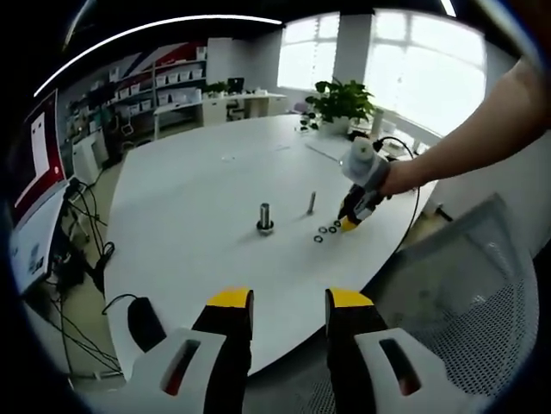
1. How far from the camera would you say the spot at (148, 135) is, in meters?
Roughly 3.578 m.
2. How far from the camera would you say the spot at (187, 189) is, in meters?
Roughly 0.479 m.
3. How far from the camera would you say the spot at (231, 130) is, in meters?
Roughly 0.930 m.
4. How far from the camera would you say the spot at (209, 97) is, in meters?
Roughly 3.113 m.
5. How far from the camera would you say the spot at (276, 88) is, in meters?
Roughly 4.033 m.
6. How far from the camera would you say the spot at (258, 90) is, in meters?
Roughly 3.524 m.
